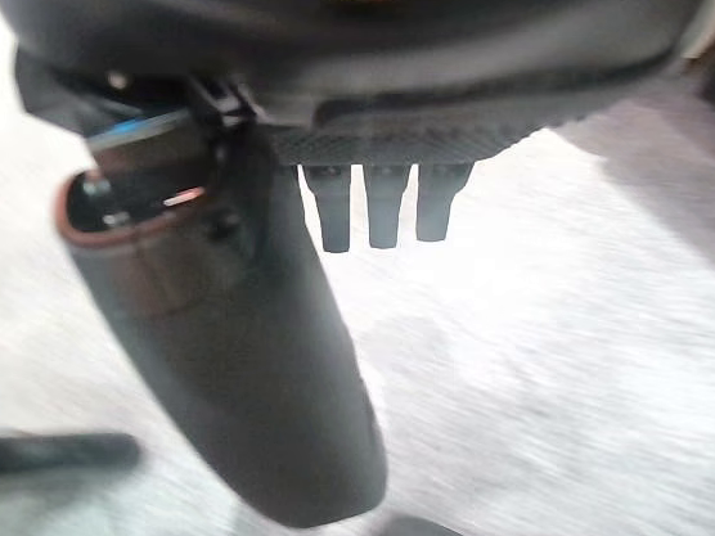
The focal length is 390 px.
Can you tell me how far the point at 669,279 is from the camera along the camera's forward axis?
0.448 m

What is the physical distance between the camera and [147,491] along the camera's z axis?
0.452 metres

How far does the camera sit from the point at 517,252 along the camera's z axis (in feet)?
1.640

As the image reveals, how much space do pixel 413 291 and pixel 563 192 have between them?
24.4cm

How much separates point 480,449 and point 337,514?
0.353 metres

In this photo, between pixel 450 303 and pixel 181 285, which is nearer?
pixel 181 285

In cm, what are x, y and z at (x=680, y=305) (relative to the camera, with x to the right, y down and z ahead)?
(35.4, 4.1, 43.3)

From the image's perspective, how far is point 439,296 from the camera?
494 mm

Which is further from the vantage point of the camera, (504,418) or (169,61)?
(504,418)

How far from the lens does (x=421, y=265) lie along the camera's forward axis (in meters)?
0.519

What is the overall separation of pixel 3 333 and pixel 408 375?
627 mm

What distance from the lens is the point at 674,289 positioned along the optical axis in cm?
44.2

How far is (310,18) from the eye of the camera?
1.76 inches

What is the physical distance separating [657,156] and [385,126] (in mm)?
620

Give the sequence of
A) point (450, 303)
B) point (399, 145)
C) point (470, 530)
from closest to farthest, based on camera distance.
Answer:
point (399, 145), point (470, 530), point (450, 303)

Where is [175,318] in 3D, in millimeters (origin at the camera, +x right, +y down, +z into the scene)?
(-30, 8, 62)

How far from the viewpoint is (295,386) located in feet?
0.254

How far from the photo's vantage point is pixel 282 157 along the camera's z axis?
0.072 metres

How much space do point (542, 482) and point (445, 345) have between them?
16.3cm

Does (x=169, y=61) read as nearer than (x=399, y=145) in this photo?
Yes

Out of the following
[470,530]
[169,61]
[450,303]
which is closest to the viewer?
[169,61]

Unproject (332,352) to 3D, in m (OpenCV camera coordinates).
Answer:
(-0.006, 0.018, 0.083)
